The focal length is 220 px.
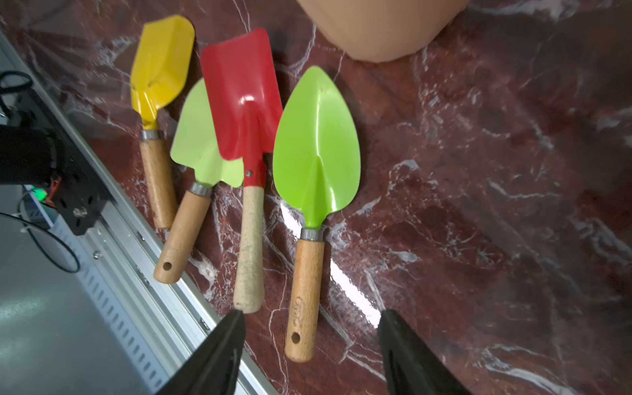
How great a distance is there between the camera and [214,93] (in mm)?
194

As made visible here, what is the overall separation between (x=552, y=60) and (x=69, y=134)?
476 mm

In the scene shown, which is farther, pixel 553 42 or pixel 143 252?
pixel 143 252

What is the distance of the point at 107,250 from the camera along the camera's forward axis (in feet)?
0.87

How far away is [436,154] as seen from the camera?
157mm

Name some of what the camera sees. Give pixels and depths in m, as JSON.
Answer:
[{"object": "pointed lime-green trowel", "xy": [316, 143], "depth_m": 0.178}, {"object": "yellow scoop", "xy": [160, 65], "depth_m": 0.200}, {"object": "red shovel", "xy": [239, 92], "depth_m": 0.194}]

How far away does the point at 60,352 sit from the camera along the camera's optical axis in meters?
0.30

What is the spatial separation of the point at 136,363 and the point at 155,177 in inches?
8.40

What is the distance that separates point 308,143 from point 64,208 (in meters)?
0.32

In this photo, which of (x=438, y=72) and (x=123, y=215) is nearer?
(x=438, y=72)

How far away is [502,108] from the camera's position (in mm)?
144

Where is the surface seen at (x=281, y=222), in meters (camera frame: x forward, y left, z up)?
(0.199, 0.026, -0.023)

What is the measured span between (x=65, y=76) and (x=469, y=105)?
1.466ft

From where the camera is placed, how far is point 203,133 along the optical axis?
8.10 inches

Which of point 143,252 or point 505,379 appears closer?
point 505,379

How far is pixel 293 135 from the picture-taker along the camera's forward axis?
0.18 m

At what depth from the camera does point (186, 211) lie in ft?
0.66

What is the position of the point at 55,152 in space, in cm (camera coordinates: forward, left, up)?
(26.4, 30.5, 4.6)
